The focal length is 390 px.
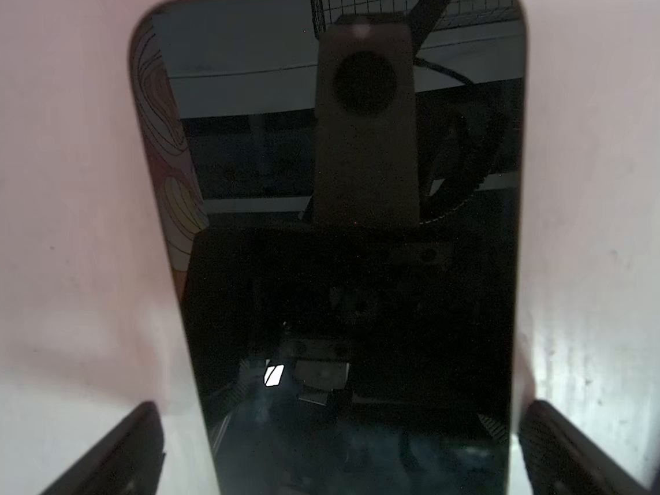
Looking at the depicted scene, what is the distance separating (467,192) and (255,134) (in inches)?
1.77

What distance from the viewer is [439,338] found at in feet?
0.30

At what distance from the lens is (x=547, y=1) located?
0.07 metres

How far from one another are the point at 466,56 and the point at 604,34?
2.6 centimetres

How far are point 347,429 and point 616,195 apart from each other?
0.08 meters

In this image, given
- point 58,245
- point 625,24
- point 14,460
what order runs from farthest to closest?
1. point 14,460
2. point 58,245
3. point 625,24

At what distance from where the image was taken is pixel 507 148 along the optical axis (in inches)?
2.95

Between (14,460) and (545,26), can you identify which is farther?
(14,460)

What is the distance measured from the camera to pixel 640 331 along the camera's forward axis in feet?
0.30

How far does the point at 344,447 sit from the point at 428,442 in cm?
2.1

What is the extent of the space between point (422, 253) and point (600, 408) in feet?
0.20

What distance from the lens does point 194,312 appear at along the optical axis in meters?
0.10

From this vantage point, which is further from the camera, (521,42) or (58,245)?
(58,245)

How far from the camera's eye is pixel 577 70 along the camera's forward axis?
70 millimetres

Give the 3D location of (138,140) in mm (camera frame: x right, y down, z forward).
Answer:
(-41, -22, 82)

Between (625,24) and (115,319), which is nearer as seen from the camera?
(625,24)

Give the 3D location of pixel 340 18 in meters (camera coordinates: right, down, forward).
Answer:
(0.002, -0.040, 0.068)

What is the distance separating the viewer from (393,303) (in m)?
0.09

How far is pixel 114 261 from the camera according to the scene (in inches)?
3.67

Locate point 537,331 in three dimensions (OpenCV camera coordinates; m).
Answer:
(0.049, 0.018, 0.092)

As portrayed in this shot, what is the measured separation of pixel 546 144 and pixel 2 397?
0.480 ft

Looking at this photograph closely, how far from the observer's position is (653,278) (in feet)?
0.28

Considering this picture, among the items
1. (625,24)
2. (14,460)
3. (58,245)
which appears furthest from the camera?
(14,460)
